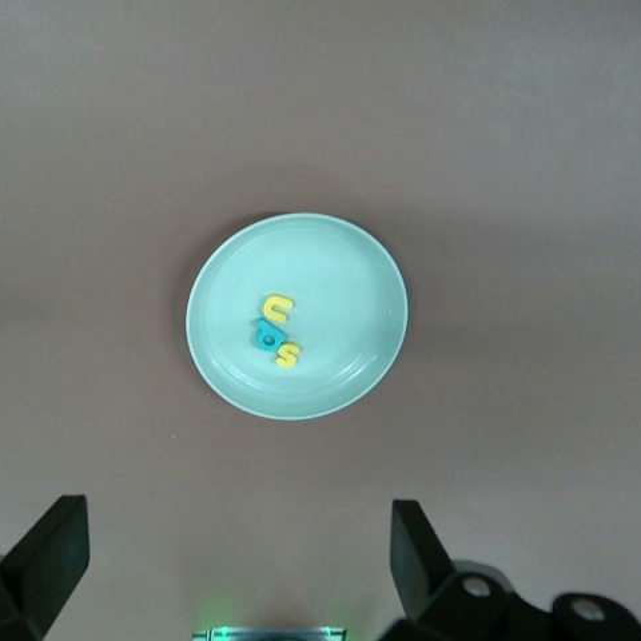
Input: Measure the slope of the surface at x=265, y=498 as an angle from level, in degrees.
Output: 0
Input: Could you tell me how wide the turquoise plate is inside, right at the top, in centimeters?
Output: 19.0
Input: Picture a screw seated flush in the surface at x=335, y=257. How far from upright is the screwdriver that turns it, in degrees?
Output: 3
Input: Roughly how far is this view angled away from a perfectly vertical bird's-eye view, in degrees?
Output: 25
